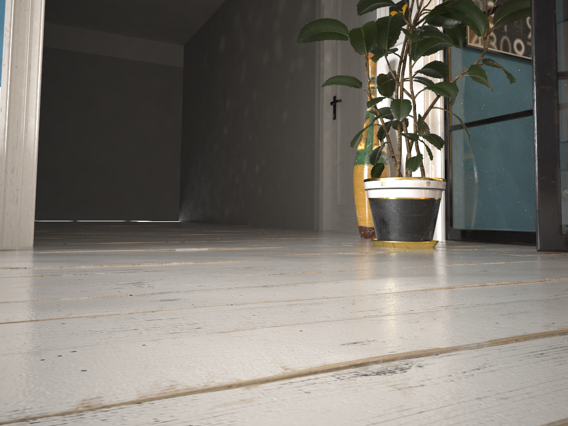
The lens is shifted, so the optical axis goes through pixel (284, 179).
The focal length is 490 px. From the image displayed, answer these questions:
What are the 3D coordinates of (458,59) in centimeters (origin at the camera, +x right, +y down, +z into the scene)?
(99, -68, 277)

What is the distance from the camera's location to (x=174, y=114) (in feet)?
27.1

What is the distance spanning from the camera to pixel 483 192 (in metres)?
2.58

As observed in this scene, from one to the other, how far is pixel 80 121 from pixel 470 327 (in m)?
7.85

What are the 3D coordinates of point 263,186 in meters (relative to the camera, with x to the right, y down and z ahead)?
(-0.22, 0.08, 5.26)

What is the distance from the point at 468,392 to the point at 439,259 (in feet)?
3.95

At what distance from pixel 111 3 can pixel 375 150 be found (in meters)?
5.68

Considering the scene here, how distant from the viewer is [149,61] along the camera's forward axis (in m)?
8.13

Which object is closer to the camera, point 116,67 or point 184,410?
point 184,410

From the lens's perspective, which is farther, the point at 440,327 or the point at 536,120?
the point at 536,120

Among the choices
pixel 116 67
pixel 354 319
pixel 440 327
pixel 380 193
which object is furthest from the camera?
pixel 116 67

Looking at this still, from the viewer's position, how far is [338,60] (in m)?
4.27

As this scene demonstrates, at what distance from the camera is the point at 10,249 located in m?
1.70

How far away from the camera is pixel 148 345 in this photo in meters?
0.49

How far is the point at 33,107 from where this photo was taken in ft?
6.16

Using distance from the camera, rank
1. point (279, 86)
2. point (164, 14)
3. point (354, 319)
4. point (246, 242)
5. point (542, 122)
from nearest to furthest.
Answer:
point (354, 319), point (542, 122), point (246, 242), point (279, 86), point (164, 14)

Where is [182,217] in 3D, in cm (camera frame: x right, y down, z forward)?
(-166, 62, 802)

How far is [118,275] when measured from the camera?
1058mm

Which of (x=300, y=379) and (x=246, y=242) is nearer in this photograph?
(x=300, y=379)

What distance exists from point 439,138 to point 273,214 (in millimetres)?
2934

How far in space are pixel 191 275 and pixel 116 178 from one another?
23.5ft

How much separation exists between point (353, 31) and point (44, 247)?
1.50 m

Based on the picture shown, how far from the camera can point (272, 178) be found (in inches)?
199
